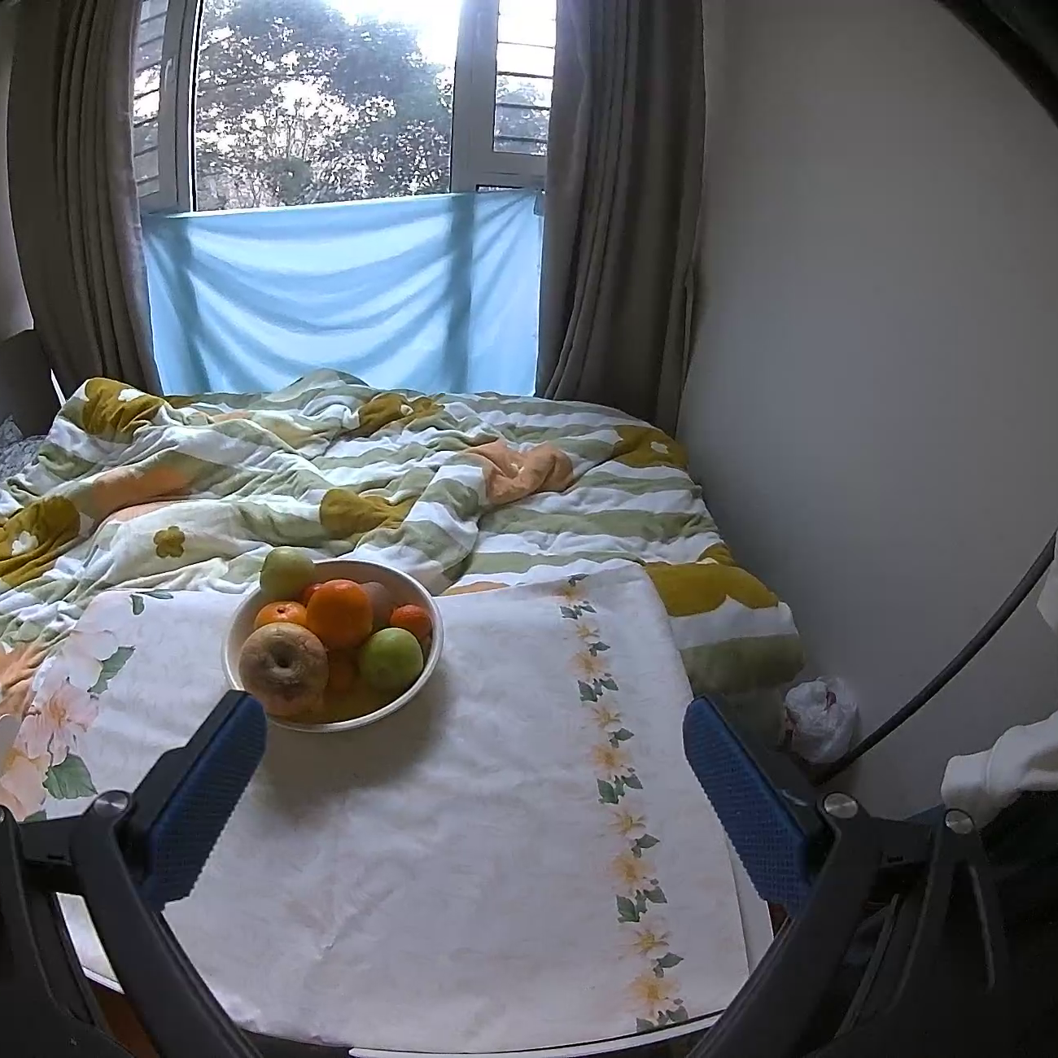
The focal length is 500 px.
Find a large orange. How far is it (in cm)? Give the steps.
Pixel: (340, 618)
Opposite edges: (339, 579), (339, 649)
Apparent size = 649 - 579 = 70 px
Actual size ≈ 5.7 cm
Distance = focal length * actual size / apparent size = 500 * 5.7 / 70 = 40.7 cm
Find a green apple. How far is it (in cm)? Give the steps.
Pixel: (390, 659)
Opposite edges: (372, 685), (411, 633)
Apparent size = sqrt((411 - 372)^2 + (685 - 633)^2) = 65 px
Actual size ≈ 5.4 cm
Distance = focal length * actual size / apparent size = 500 * 5.4 / 65 = 41.5 cm
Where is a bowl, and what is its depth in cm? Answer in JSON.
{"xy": [358, 706], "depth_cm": 39.8}
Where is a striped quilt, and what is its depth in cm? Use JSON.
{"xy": [142, 494], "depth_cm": 89.6}
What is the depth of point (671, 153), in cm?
95.8
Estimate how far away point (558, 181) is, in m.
1.053
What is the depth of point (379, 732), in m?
0.389
